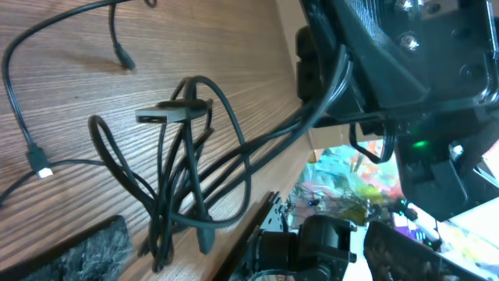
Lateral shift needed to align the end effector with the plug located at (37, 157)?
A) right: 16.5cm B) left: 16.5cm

B

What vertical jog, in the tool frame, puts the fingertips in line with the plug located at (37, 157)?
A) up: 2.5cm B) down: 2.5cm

B

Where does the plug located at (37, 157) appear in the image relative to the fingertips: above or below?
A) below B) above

B

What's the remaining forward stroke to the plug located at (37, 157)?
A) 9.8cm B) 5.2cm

A

